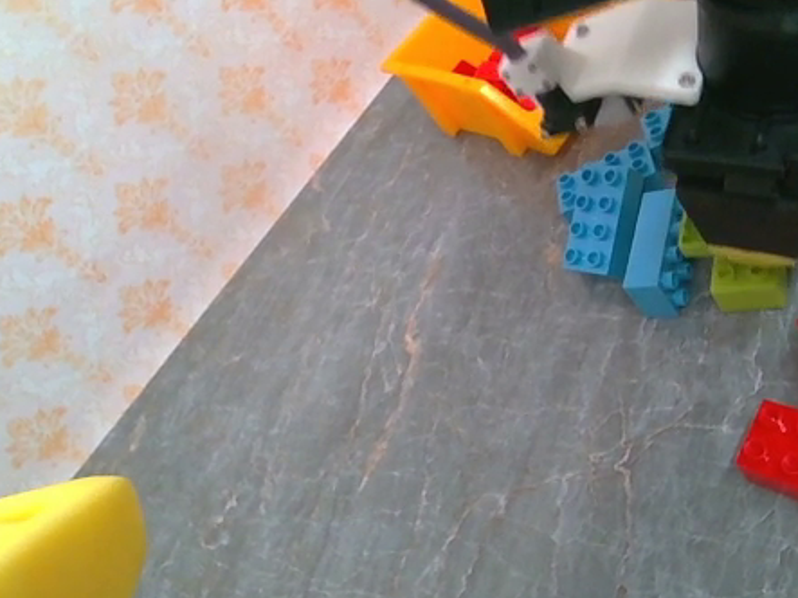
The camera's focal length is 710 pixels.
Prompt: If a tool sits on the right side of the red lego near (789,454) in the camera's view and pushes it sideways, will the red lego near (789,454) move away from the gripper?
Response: No.

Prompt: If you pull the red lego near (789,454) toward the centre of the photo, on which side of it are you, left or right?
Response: Left.

